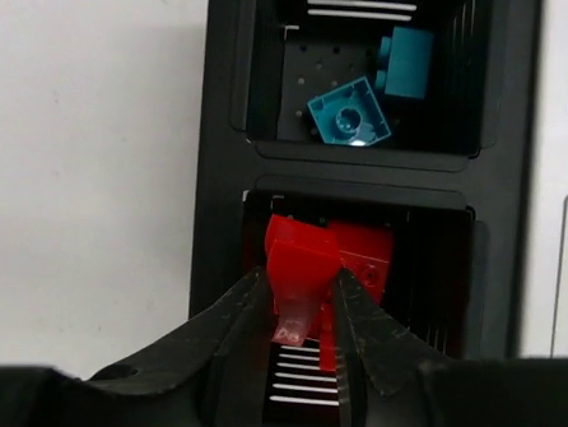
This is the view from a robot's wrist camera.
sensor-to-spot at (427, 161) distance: 16 centimetres.
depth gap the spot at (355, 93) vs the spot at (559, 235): 10 centimetres.
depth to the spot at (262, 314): 13 centimetres.
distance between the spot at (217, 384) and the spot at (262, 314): 6 centimetres.
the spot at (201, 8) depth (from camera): 29 centimetres.
